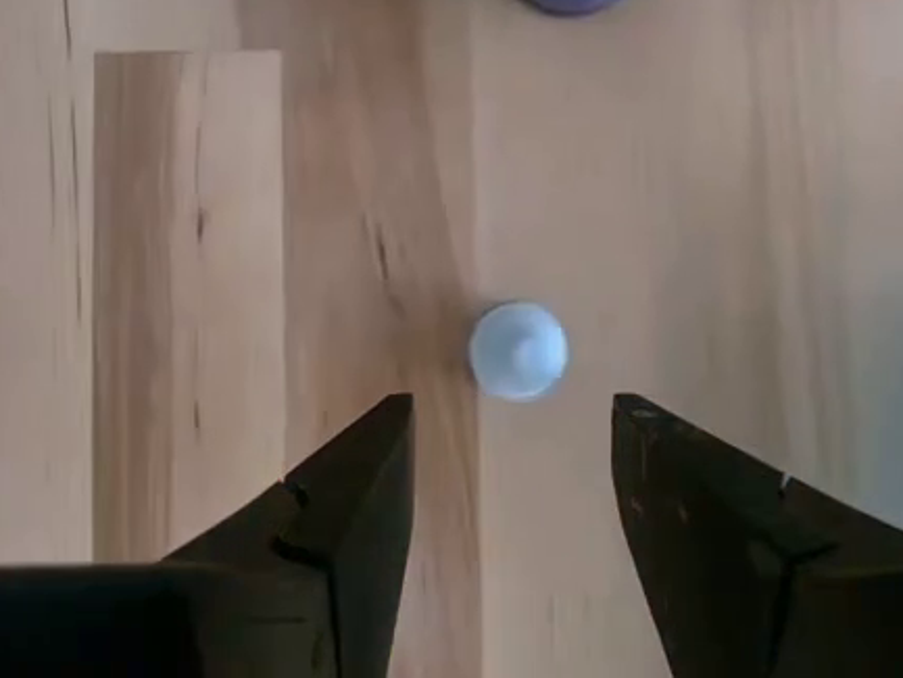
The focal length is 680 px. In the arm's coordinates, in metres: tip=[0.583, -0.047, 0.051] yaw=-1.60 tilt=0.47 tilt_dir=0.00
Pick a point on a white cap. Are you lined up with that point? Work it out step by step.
White cap: pixel (516, 347)
Where the gripper would land: (502, 407)
Gap right in the image ≈ 0.001 m
Gap up in the image ≈ 0.013 m
Image right, in the arm's axes = (cos(yaw), sin(yaw)) = (cos(-1.60), sin(-1.60)) = (-0.029, -1.000)
Image up, in the arm's axes = (-sin(yaw), cos(yaw)) = (1.000, -0.029)
Move = gap right × image right + gap up × image up = 0.001 × (-0.029, -1.000) + 0.013 × (1.000, -0.029) = (0.013, -0.001) m
New position = tip + move = (0.583, -0.047) + (0.013, -0.001) = (0.596, -0.048) m
Length of the move = √(0.013² + (-0.001)²) = 0.013 m
Lined up (within 0.02 m)? 0.013 < 0.02, so yes
